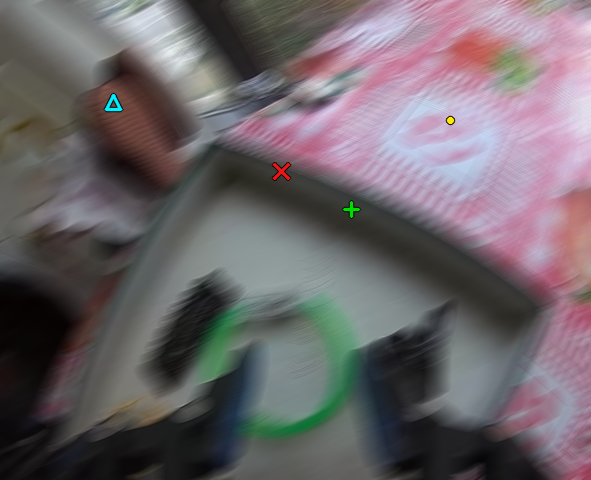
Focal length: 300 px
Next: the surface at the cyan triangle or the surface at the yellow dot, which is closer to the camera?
The surface at the yellow dot
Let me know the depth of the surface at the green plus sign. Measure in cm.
15.2cm
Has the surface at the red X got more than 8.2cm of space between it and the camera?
Yes
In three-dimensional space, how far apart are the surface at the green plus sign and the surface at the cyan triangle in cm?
37.9cm
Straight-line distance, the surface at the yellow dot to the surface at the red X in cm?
12.3cm
